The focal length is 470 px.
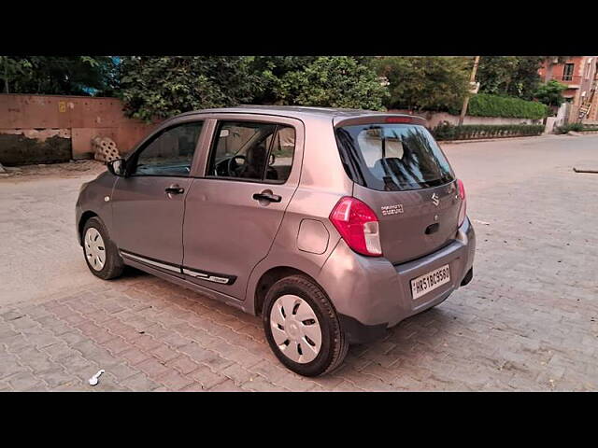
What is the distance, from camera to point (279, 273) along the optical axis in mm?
3135

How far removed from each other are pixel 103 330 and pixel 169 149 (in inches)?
61.9

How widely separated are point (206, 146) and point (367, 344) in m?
1.94

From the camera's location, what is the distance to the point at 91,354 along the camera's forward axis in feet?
10.6

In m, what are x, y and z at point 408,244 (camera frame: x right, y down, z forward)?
(0.71, 0.13, 3.02)

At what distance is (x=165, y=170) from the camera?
4012 mm

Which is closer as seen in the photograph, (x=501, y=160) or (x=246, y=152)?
(x=246, y=152)

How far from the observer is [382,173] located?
300 centimetres

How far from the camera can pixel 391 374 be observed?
3.10 metres

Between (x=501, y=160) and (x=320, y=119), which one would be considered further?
(x=501, y=160)

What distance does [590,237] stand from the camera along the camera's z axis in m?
6.82

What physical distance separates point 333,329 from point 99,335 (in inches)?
72.4

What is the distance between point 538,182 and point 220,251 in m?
11.5

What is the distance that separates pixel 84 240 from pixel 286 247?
2.74 meters

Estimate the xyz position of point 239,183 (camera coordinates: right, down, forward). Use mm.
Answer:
(-419, -287, 3307)

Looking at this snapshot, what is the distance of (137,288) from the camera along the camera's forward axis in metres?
4.42

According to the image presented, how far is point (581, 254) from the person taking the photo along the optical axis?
5.96 m

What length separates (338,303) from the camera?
2762 millimetres

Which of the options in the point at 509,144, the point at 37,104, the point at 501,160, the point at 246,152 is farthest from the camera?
the point at 509,144

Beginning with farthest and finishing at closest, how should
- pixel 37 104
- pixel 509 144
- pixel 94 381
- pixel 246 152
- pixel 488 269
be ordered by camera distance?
1. pixel 509 144
2. pixel 37 104
3. pixel 488 269
4. pixel 246 152
5. pixel 94 381

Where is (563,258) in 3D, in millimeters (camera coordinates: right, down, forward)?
(3264, 420, 5770)

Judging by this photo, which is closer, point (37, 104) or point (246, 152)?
point (246, 152)

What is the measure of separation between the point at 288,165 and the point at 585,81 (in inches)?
2991
